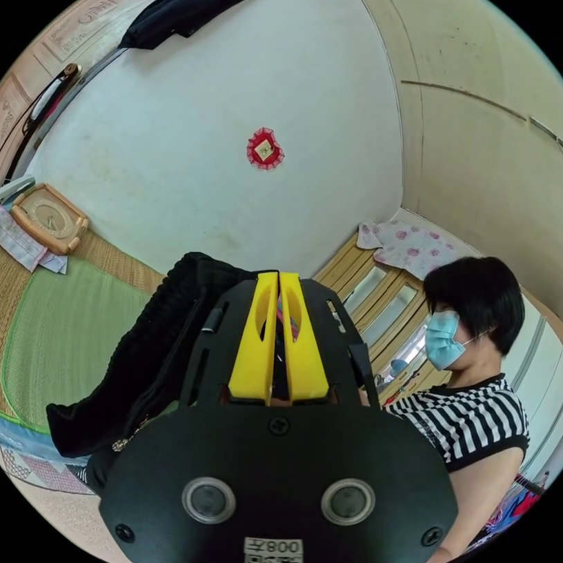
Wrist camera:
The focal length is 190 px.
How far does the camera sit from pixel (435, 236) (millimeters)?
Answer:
2295 millimeters.
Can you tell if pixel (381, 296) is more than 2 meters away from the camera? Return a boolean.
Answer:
True
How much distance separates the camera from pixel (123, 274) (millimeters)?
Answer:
1006 millimeters.
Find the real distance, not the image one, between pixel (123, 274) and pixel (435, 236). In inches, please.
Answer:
142 inches.
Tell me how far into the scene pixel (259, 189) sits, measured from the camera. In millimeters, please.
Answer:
1539 millimeters.
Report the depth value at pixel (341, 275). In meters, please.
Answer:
2.66 meters.
